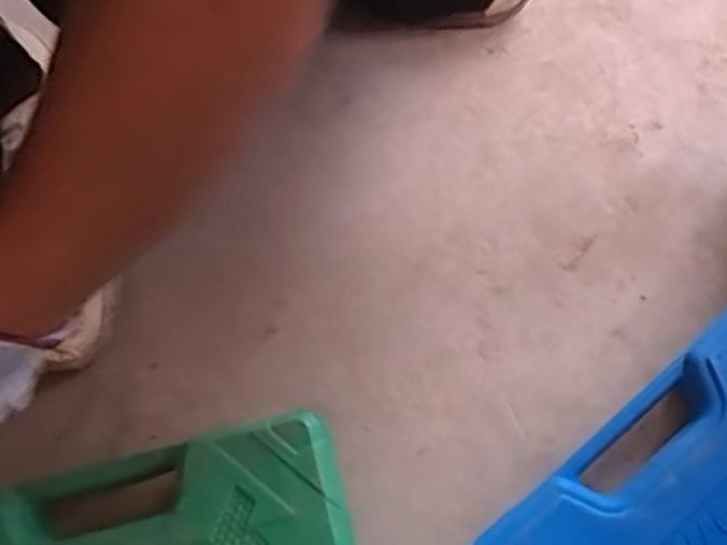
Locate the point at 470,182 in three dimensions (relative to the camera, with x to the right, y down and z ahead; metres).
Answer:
(0.087, -0.069, 0.589)

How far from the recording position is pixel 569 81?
0.61 m

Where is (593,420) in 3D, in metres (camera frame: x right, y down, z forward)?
(0.168, 0.108, 0.514)

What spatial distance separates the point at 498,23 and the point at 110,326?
1.273 ft

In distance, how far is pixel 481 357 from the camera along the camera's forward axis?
54.0 cm

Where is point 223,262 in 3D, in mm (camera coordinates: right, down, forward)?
(-102, -4, 591)

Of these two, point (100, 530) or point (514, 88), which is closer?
point (100, 530)

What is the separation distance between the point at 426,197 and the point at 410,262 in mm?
55

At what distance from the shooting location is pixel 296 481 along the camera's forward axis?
0.48 meters

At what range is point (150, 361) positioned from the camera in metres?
0.57

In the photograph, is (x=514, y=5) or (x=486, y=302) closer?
(x=486, y=302)

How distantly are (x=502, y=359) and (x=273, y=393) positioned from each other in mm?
170

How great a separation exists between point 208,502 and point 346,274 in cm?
19.5

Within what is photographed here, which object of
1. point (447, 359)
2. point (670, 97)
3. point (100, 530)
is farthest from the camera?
point (670, 97)

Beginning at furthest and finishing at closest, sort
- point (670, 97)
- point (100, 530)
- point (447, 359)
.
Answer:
point (670, 97) → point (447, 359) → point (100, 530)

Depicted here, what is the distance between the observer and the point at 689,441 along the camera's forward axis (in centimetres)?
46.0

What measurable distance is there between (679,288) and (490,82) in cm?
22.6

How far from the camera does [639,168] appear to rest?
0.58 metres

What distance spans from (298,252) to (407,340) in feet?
0.36

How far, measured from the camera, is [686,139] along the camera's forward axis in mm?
587

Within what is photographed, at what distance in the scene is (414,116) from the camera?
0.62 metres

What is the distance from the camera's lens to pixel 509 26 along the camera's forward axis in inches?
24.99
